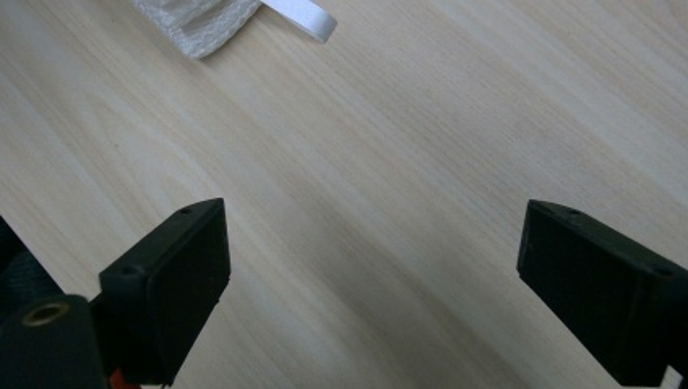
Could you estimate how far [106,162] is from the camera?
15.1cm

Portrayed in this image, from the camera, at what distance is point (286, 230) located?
138 millimetres

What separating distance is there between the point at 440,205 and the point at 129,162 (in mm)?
130

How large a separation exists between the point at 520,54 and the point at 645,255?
0.093 m

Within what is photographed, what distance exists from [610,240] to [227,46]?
147 mm

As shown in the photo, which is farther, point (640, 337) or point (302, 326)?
point (302, 326)

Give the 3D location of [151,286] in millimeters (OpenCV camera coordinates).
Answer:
(-34, 16, 61)

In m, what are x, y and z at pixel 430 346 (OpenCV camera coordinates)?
(0.032, 0.055, 0.128)

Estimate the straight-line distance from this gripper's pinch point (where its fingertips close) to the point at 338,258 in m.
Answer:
0.031

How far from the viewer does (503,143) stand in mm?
131

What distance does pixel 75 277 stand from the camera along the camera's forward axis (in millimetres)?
148

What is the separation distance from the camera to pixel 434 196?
132mm

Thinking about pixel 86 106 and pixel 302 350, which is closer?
pixel 302 350

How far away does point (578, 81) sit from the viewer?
129mm

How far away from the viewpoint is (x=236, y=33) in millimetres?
147

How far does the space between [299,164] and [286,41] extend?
0.052 meters

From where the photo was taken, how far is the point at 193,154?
145 millimetres

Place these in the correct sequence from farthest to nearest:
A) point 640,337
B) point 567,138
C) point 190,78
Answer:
point 190,78
point 567,138
point 640,337

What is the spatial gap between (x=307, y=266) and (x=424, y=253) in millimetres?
44

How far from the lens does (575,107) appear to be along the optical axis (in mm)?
128

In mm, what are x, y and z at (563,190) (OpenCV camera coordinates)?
(80, -1, 127)

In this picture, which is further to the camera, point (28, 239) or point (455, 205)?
point (28, 239)

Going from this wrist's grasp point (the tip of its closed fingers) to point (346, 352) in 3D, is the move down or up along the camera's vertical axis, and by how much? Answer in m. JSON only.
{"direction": "down", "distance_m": 0.053}

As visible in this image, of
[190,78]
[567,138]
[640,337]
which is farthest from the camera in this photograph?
[190,78]

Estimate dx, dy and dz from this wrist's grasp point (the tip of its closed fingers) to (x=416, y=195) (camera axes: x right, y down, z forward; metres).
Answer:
(0.019, -0.006, 0.021)

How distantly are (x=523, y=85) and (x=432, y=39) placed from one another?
3.8cm

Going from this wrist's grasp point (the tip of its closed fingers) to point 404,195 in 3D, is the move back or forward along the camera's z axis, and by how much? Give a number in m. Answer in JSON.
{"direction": "forward", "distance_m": 0.021}
